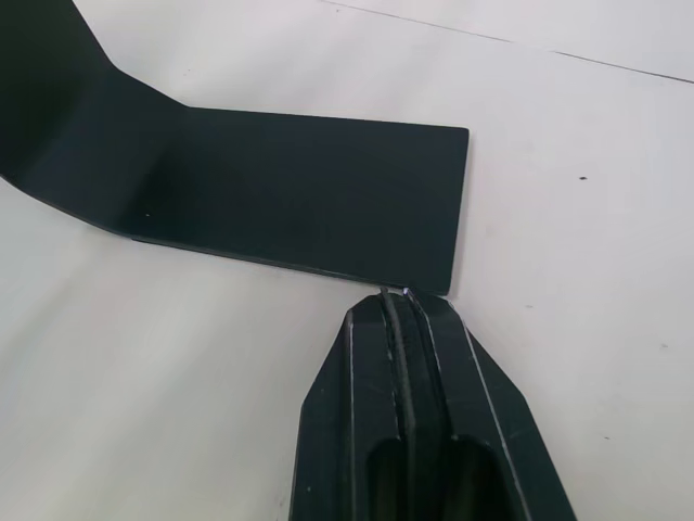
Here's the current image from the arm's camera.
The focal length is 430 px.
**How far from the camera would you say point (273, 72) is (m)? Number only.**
0.154

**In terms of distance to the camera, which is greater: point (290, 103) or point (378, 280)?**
point (290, 103)

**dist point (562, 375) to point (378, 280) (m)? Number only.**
0.045

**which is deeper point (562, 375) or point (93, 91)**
point (93, 91)

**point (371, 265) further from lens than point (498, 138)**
no

